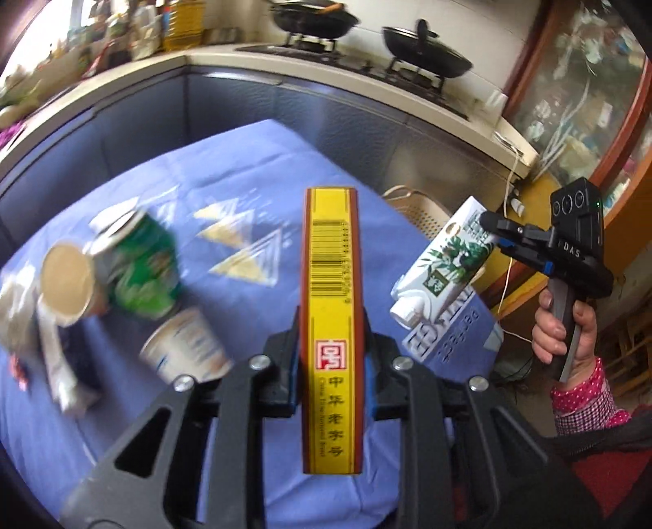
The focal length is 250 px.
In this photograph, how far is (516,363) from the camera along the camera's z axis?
0.673m

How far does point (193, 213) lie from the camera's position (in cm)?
29.1

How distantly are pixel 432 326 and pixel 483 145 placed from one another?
0.510m

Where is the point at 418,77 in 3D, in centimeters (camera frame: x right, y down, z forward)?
(28.3, -58.0, 61.6)

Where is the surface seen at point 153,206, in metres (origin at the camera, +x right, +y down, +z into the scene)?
(-0.245, -0.072, 0.282)

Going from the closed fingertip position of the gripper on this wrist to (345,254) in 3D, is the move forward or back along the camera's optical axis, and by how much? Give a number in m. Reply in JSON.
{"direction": "back", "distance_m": 0.039}

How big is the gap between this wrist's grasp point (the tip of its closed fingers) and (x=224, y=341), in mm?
152

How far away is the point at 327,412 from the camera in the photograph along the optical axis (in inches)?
2.91

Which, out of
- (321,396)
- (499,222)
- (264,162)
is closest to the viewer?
(321,396)

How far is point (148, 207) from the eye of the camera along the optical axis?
27.9 centimetres

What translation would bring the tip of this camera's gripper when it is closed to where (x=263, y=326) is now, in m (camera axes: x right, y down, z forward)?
(-0.069, 0.037, 0.117)

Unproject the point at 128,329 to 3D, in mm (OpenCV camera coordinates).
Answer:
(-219, 78, 199)

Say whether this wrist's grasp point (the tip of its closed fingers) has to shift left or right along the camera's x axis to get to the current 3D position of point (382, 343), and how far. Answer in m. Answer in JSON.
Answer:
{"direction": "right", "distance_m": 0.019}

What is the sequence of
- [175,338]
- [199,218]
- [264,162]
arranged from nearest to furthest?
[175,338] → [199,218] → [264,162]

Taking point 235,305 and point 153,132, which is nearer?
point 235,305

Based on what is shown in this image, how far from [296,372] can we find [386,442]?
212mm

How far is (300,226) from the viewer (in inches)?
12.41

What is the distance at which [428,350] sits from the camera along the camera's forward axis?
0.277 meters

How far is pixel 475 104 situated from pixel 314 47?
635 mm

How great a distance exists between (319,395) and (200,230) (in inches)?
10.62

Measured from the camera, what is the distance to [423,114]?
1.717 feet

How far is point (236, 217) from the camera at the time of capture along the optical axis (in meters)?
0.300

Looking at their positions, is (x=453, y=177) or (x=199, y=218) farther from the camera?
(x=453, y=177)

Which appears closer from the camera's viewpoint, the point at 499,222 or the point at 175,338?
the point at 175,338

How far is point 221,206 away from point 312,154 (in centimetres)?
19.5

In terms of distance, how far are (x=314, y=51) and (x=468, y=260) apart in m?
0.866

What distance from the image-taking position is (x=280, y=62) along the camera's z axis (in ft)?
1.717
